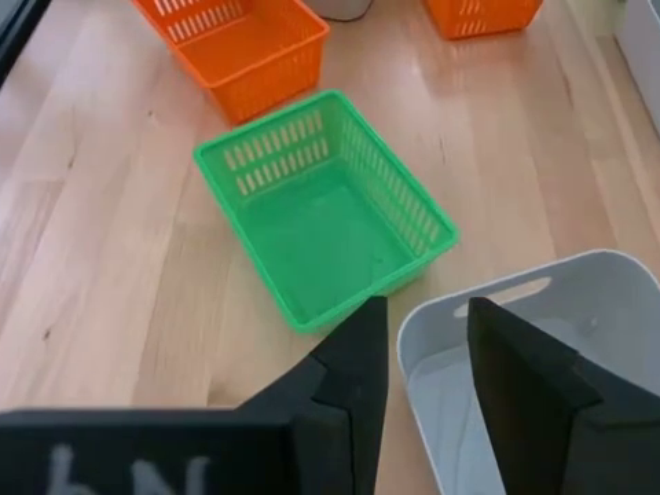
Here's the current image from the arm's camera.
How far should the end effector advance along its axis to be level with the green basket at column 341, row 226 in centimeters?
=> 22.4 cm.
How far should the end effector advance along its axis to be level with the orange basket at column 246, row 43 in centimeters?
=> 38.9 cm.
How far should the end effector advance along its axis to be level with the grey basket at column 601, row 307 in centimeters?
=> 14.2 cm.
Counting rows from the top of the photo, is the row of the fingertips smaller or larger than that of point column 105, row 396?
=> Smaller.
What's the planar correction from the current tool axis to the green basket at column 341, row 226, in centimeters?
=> Left by 4.4 cm, down by 4.7 cm.
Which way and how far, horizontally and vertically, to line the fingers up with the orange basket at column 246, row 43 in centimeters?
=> Left by 15.0 cm, up by 9.2 cm.
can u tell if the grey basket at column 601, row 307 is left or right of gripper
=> Right.
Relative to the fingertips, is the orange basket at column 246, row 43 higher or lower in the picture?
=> Higher.
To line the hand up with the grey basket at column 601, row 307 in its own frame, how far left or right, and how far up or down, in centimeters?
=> Right by 11.9 cm, down by 7.2 cm.
